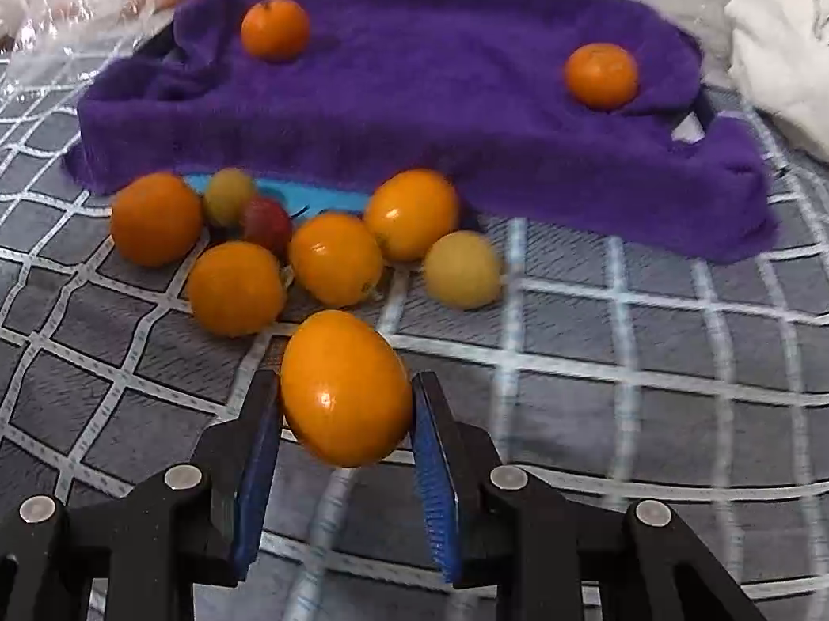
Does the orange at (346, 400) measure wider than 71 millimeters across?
no
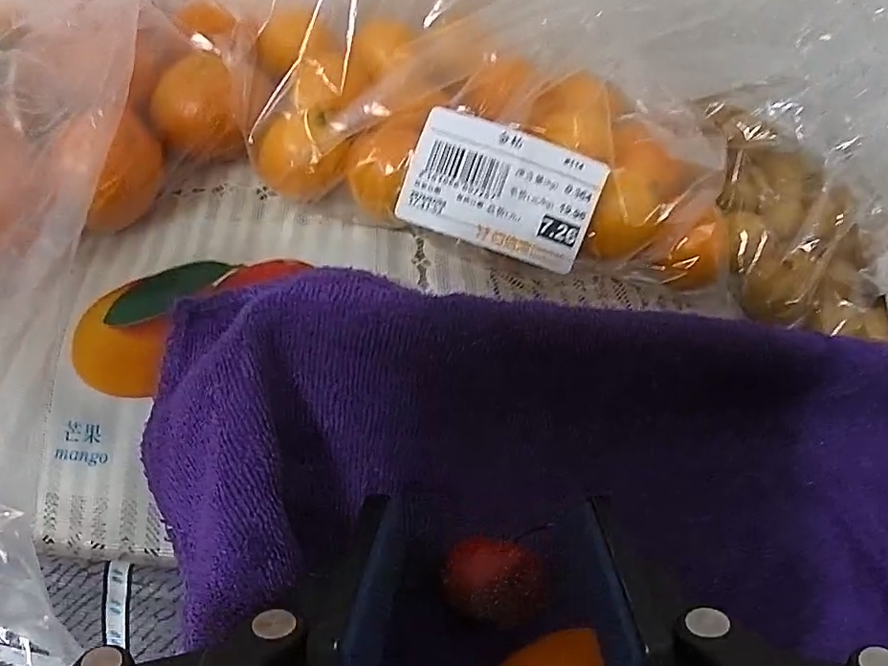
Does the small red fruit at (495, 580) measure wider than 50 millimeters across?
no
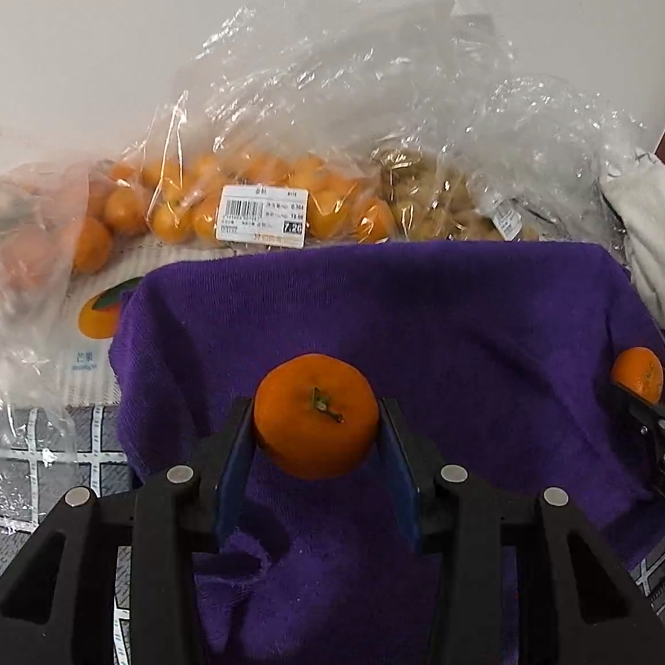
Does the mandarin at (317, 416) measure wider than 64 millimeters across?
no
